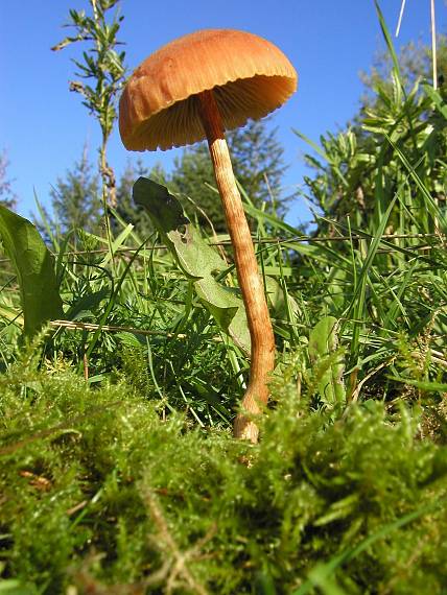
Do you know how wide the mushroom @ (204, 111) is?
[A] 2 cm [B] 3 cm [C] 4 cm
[C] 4 cm
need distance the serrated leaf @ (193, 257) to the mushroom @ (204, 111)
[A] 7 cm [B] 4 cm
[B] 4 cm
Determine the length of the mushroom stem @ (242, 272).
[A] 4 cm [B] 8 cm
[B] 8 cm
